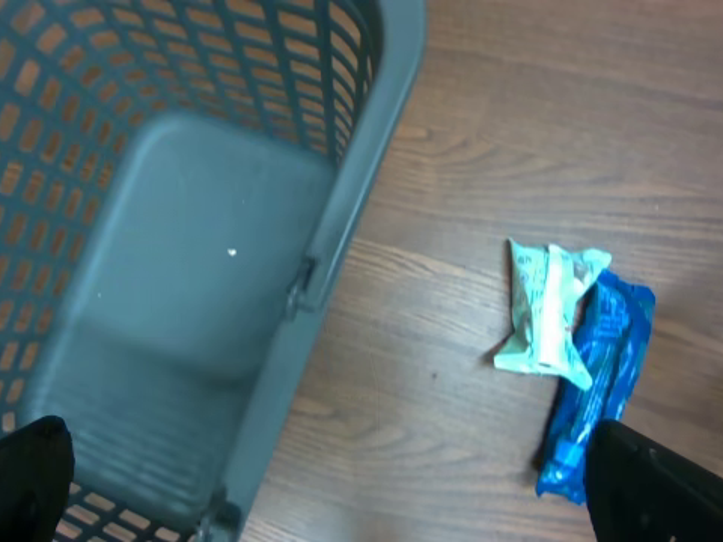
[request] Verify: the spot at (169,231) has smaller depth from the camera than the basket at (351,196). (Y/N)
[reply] N
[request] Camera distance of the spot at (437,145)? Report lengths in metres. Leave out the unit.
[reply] 0.485
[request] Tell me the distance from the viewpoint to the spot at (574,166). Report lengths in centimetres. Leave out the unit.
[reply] 47.6
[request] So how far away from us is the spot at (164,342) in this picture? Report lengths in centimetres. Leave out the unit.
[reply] 44.7
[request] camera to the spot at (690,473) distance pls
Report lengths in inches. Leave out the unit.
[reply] 2.9
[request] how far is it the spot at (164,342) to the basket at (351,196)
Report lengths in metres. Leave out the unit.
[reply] 0.323
